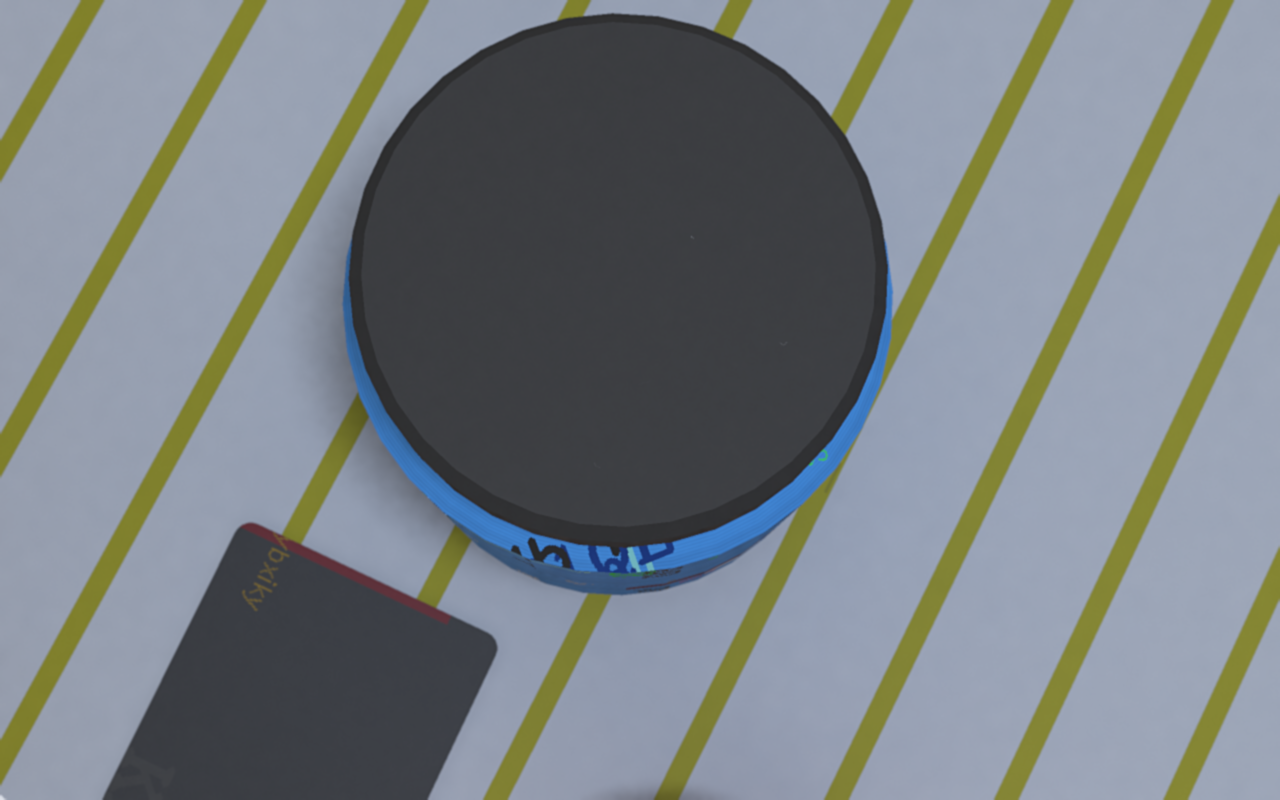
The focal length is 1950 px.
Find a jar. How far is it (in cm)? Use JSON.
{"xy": [617, 300], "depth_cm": 26.8}
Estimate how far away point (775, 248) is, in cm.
27.0
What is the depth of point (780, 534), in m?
0.367
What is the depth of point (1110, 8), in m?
0.383
